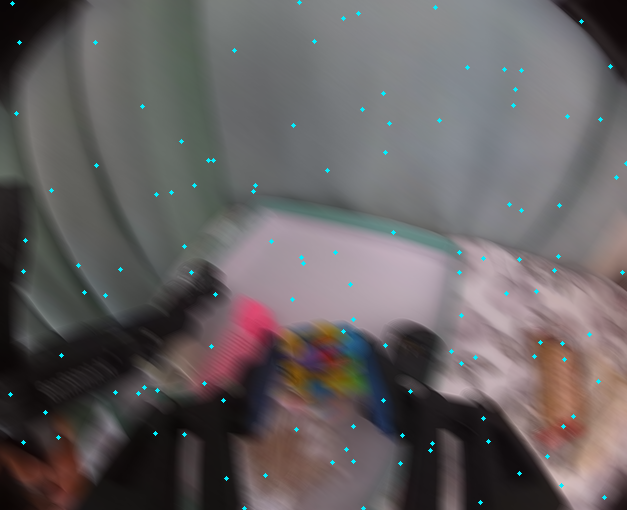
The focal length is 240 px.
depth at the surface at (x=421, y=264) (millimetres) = 222
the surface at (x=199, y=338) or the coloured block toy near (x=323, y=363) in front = coloured block toy near (x=323, y=363)
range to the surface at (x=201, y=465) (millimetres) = 41
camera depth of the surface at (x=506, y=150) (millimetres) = 138
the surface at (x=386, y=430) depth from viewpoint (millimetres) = 62
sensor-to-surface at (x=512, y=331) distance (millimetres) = 159
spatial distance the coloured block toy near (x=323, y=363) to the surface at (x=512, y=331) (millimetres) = 180
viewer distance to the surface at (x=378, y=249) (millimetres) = 243
